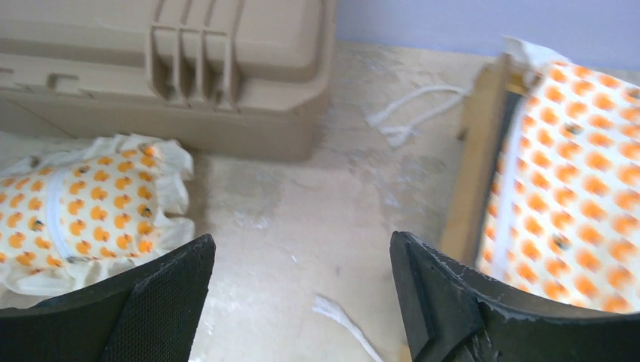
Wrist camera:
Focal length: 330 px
1. between the frame rail located at column 472, row 151 and point column 427, row 56 which is further from camera
Reply in plain English.
Point column 427, row 56 is further away.
2. 670 mm: is the pillow located at column 90, row 207 farther than that from the camera?
no
3. is point column 259, row 178 further away than 610 mm from cam
no
